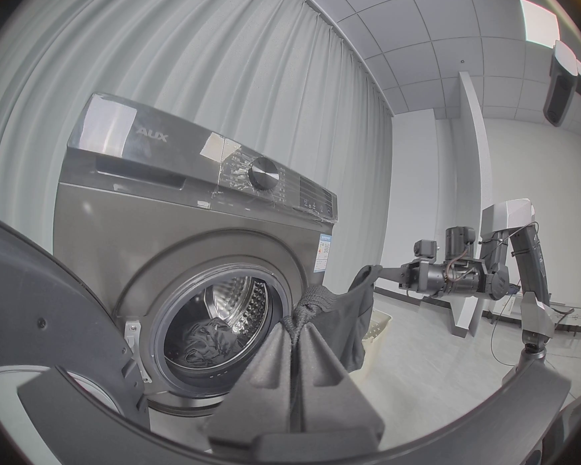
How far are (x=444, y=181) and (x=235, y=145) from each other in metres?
2.760

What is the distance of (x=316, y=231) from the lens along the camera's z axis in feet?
1.508

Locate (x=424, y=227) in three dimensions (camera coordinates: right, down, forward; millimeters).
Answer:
(1818, -64, 1976)

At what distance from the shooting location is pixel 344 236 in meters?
1.532

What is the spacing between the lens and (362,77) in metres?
1.581

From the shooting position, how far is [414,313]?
64.01 inches

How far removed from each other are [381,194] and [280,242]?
2.122 metres

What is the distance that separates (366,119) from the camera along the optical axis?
164.9cm

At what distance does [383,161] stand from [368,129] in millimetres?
530

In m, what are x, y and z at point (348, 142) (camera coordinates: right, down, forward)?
(0.527, -0.817, 1.416)

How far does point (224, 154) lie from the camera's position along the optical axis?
0.253m

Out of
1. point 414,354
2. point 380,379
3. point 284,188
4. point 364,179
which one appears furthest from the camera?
point 364,179

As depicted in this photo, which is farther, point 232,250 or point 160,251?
point 232,250

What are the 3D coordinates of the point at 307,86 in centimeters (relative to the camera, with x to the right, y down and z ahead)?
(12.7, -107.7, 102.6)

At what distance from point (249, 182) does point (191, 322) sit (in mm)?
506

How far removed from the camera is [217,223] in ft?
0.866

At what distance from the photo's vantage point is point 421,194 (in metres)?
2.025

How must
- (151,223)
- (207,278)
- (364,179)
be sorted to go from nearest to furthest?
(151,223)
(207,278)
(364,179)

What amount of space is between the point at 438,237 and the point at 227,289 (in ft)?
8.378

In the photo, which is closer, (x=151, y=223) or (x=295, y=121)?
(x=151, y=223)

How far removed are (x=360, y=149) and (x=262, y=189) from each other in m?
1.669

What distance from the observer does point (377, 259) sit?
2.223 m

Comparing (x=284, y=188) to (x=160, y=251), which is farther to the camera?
(x=284, y=188)
